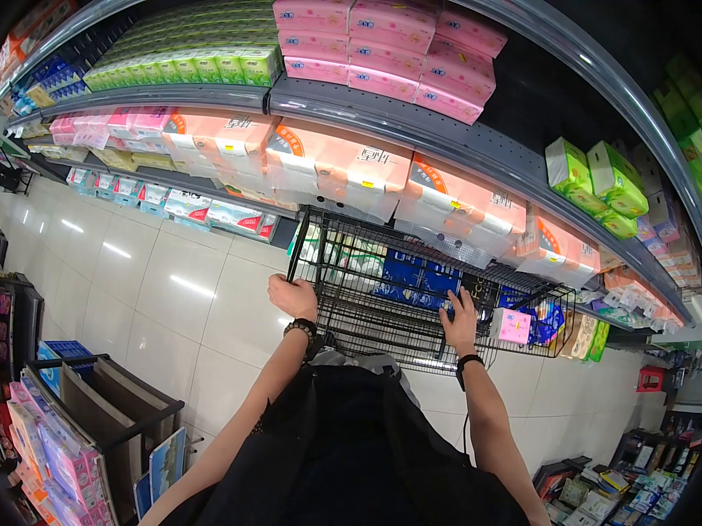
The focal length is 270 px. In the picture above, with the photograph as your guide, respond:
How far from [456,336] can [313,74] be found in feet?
2.24

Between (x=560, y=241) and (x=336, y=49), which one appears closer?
(x=336, y=49)

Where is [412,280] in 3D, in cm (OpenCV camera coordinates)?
(30.1, 8.4, 129.4)

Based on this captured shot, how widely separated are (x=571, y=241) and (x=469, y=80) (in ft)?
1.64

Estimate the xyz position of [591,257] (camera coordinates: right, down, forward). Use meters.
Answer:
(0.682, -0.013, 0.535)

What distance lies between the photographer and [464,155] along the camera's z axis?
422 mm

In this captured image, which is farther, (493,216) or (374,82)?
(493,216)

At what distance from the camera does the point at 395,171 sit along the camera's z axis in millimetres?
501

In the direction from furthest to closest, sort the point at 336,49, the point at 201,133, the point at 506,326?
the point at 506,326
the point at 201,133
the point at 336,49

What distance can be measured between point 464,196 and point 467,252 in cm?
18.6

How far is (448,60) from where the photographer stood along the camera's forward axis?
1.008 feet

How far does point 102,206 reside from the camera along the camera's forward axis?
54.33 inches

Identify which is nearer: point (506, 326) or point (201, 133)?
point (201, 133)

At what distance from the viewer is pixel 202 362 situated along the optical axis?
1.45 m

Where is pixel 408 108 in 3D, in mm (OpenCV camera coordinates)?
(103, -275, 416)

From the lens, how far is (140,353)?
4.678ft

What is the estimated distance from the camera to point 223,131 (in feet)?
1.58

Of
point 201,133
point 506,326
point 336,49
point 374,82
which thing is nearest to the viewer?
point 336,49

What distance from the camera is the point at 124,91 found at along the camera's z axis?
15.16 inches

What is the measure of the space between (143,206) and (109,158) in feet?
1.82

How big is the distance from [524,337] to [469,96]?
69.4cm

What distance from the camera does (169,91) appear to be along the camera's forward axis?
39.7 centimetres

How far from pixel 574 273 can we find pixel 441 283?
2.534 ft
